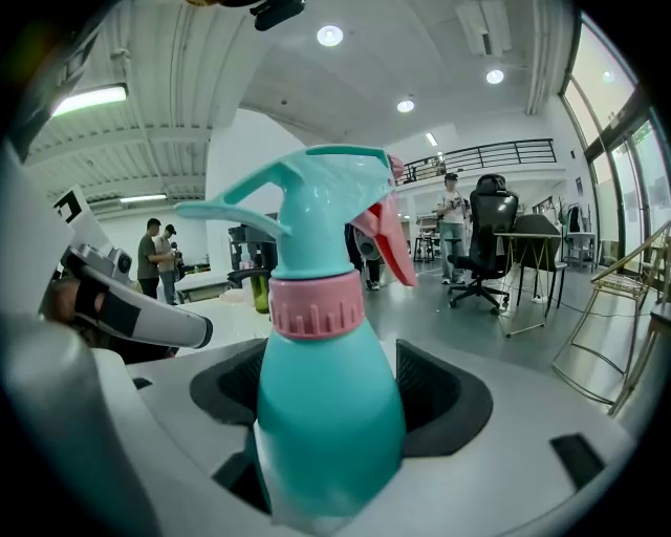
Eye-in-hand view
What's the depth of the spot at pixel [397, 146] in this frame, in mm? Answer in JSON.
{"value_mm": 5305}
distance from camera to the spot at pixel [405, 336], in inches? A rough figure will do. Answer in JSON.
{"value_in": 38}
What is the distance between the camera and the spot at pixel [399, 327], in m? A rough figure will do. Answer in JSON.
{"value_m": 1.09}
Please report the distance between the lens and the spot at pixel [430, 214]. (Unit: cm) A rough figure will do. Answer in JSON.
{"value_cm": 496}
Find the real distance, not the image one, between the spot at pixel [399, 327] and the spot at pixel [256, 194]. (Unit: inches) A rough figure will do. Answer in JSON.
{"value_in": 105}
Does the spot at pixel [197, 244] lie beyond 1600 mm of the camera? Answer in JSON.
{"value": true}
